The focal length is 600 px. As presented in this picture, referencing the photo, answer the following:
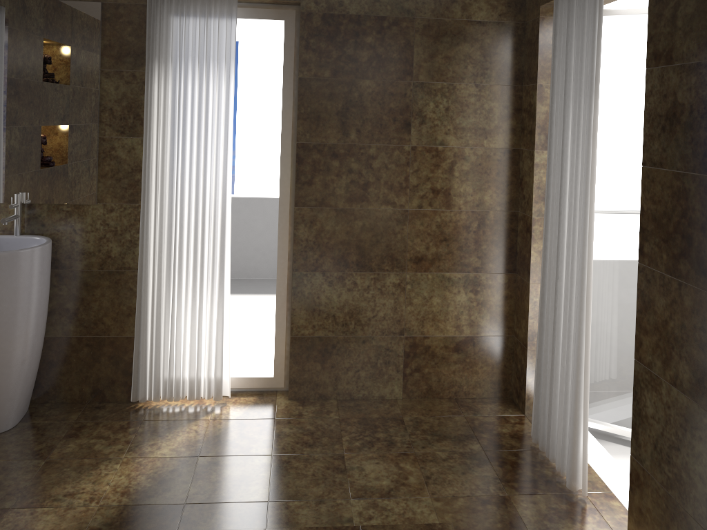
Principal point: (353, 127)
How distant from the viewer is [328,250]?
10.8ft

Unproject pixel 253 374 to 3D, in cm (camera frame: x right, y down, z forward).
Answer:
(-62, 152, 367)

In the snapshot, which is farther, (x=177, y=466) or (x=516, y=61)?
(x=516, y=61)

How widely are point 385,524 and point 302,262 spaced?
1399 mm

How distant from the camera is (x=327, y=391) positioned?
331cm

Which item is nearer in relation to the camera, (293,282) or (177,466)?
(177,466)

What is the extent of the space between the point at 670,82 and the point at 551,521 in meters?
1.77

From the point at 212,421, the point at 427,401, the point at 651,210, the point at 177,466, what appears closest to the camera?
the point at 651,210

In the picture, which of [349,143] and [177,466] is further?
[349,143]

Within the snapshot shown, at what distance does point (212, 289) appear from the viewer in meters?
3.21

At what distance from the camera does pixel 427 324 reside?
11.0ft

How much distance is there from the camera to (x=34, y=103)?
3134mm

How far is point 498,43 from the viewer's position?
3366mm

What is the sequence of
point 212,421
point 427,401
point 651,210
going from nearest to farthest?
point 651,210, point 212,421, point 427,401

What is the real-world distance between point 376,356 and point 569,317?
46.0 inches

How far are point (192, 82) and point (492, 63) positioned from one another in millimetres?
1660

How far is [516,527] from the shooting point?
2316 mm

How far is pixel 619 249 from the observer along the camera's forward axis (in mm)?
3058

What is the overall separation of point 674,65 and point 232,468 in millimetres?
2447

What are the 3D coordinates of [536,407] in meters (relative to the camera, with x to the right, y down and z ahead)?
(0.89, 1.36, 2.89)

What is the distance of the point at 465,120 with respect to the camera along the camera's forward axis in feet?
11.0

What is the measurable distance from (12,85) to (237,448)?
2.15m

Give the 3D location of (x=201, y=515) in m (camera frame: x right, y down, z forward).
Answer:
(-0.59, 1.51, 2.33)
